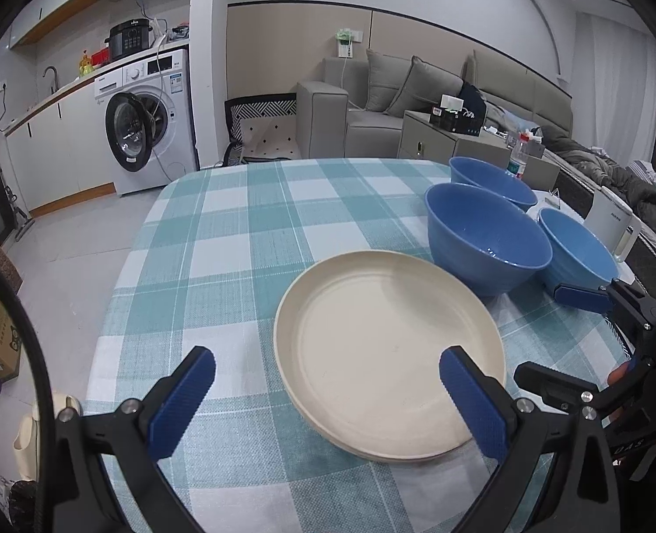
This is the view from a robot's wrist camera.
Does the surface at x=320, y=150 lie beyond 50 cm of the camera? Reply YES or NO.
YES

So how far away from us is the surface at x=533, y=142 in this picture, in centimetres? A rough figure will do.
~79 cm

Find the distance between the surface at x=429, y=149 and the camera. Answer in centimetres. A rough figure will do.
~93 cm

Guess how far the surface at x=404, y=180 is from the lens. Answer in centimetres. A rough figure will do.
~51 cm

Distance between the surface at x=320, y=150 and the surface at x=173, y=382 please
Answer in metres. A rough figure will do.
~1.39 m

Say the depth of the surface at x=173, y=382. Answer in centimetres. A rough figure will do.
~8 cm

